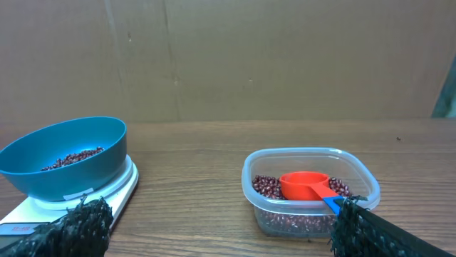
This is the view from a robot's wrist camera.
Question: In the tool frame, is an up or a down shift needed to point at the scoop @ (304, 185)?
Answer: down

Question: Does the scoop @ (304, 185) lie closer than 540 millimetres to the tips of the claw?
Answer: Yes.

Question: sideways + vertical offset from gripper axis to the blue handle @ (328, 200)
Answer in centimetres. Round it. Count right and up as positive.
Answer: [11, -10]

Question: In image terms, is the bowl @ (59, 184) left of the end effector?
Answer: Yes.

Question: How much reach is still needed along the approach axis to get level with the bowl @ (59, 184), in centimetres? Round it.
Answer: 16

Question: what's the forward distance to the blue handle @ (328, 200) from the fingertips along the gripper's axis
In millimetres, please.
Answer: 114

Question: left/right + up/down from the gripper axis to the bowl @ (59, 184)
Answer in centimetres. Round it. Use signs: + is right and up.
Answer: [-21, -11]

